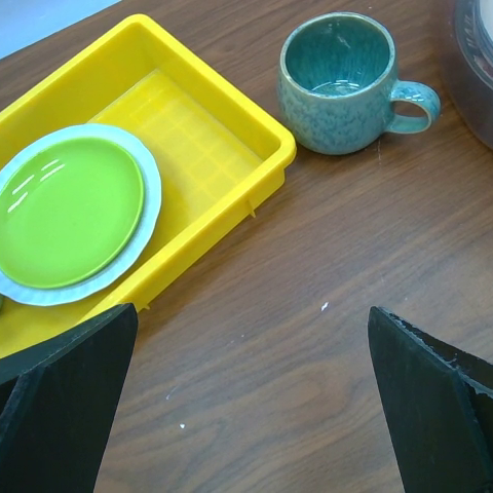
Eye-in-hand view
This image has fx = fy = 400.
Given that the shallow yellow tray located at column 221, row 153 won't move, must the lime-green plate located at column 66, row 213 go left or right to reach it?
Right
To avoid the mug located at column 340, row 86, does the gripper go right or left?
Left
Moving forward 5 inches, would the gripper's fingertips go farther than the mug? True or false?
False
